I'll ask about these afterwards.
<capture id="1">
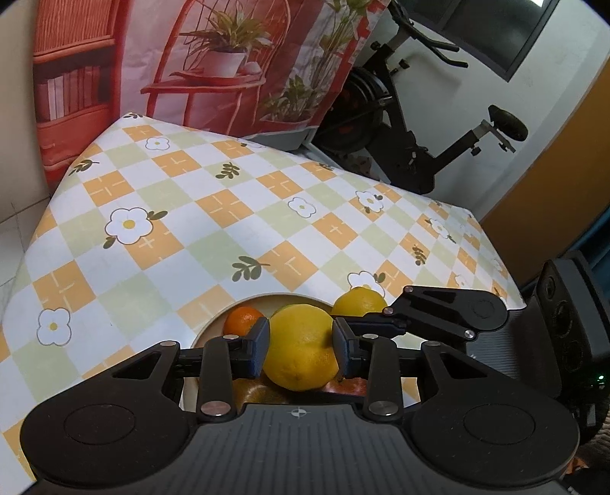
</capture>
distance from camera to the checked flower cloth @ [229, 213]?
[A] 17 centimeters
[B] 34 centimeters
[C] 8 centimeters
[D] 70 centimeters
B

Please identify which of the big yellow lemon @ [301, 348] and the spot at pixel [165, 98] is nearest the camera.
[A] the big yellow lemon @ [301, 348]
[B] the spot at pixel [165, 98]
A

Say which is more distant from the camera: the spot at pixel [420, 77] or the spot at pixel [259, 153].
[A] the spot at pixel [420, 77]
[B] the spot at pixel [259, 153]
A

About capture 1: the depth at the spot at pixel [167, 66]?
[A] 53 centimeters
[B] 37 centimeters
A

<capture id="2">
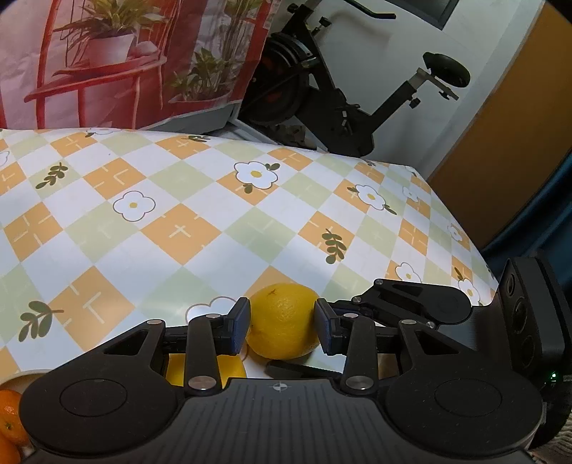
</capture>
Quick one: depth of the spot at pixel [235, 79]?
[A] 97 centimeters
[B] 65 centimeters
A

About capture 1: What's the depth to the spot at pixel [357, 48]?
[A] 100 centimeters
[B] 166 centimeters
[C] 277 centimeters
A

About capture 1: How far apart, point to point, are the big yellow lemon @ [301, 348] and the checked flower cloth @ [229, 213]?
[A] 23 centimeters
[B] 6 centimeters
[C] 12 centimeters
A

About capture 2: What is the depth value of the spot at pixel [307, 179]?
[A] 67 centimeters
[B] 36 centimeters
B

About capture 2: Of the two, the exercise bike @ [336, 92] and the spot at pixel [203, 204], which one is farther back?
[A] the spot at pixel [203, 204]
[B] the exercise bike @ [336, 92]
B

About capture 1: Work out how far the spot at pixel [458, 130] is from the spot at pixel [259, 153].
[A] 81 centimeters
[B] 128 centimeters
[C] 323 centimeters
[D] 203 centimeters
B

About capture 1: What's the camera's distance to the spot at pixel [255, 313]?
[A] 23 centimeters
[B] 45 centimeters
A

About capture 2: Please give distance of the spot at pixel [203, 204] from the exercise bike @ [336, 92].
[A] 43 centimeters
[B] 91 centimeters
B

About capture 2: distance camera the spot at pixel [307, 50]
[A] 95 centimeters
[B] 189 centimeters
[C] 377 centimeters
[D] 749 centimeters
A

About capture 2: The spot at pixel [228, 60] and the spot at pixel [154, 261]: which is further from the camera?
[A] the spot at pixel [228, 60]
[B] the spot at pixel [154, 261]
A

